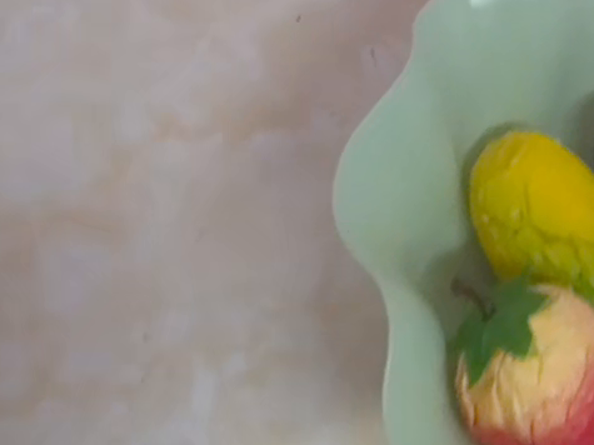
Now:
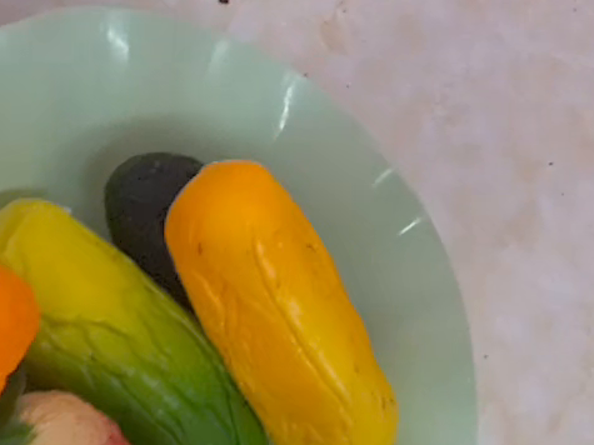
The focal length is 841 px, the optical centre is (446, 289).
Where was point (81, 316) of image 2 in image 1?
[573, 235]
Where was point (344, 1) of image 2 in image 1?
out of view
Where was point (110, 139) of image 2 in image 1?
out of view
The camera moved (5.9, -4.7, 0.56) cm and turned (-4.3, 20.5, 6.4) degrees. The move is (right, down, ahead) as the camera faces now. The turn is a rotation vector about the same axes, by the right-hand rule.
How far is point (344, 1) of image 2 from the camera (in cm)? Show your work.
Match in image 1: out of view, so can't triangulate
Depth ≈ 44.9 cm
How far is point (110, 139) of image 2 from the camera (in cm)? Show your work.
Match in image 1: out of view, so can't triangulate
Depth ≈ 31.1 cm
